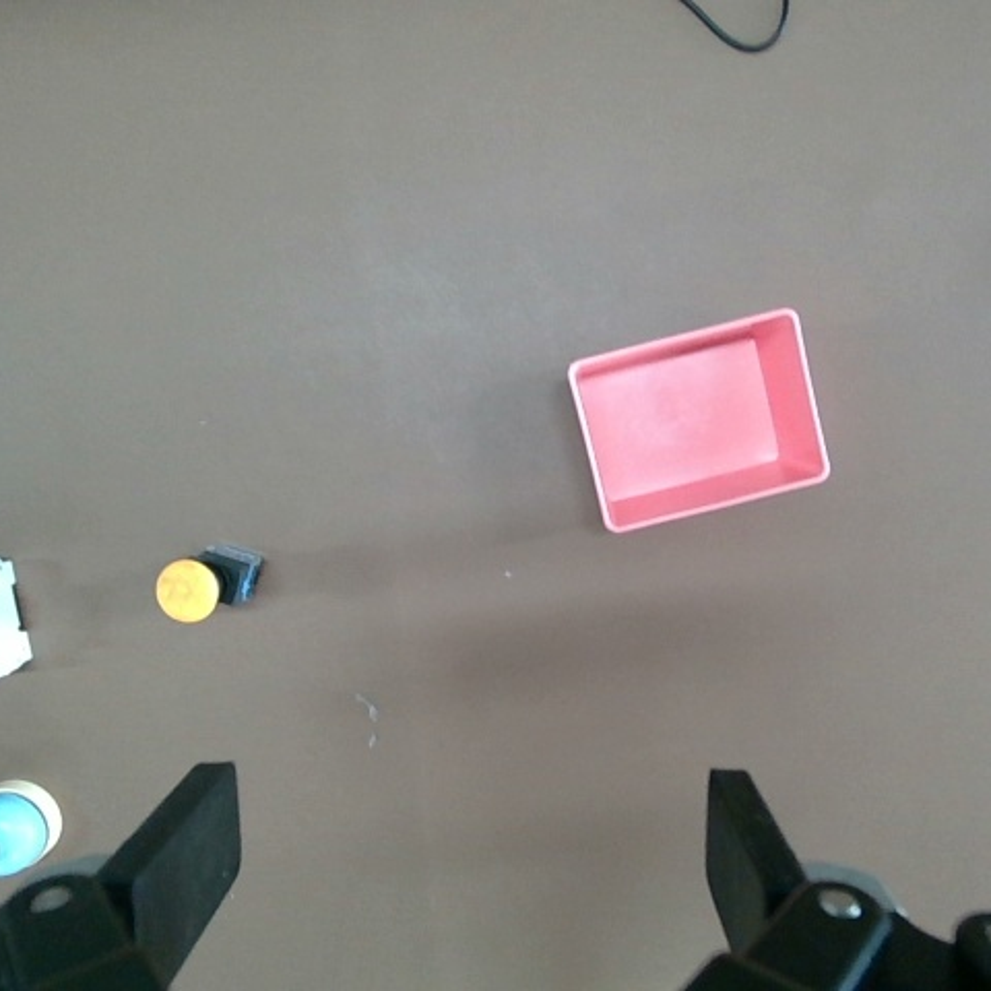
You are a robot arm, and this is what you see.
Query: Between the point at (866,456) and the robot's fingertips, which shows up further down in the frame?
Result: The robot's fingertips are further down in the frame.
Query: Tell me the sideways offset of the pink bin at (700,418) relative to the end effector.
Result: The sideways correction needed to align the end effector with the pink bin is 13.1 cm right.
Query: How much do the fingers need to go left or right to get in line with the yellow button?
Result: I need to move sideways to line up with the yellow button, and the move is 19.8 cm left.
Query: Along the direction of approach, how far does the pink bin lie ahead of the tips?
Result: Along the tool axis, the pink bin sits beyond the tool tip by 40.4 cm.
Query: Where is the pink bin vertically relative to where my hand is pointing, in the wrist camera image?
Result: Relative to where the jaws point in the wrist view, the pink bin is 7.0 cm up.
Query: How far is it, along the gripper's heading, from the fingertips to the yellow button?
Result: Projected onto the approach axis, the distance from the fingertips to the yellow button comes to 32.4 cm.
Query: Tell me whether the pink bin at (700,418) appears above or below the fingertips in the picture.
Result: In the picture, the pink bin at (700,418) is above the fingertips.
